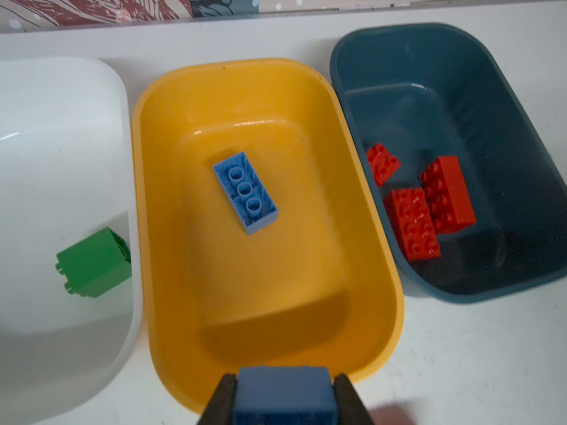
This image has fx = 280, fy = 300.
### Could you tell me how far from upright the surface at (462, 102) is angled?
5 deg

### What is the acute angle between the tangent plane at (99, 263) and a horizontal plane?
4 deg

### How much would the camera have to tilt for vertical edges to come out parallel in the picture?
67 deg

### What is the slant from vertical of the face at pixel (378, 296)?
6 deg

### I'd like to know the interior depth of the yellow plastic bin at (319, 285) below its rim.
2.4 inches

